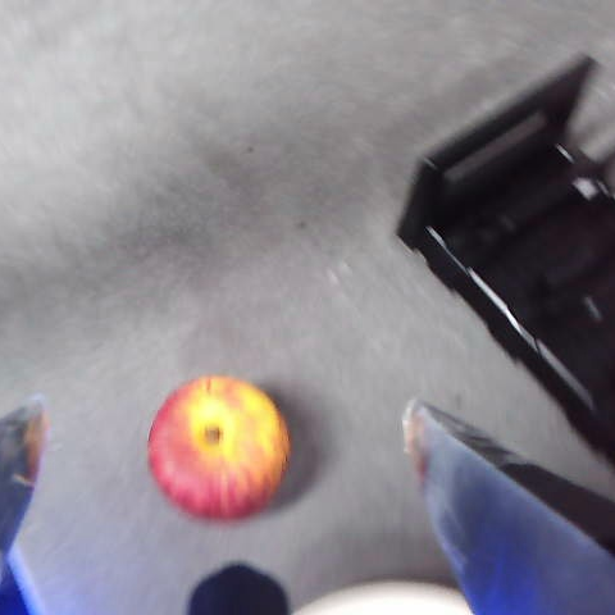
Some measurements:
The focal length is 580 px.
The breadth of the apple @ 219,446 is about 0.068 meters.
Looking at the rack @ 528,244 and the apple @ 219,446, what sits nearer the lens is the apple.
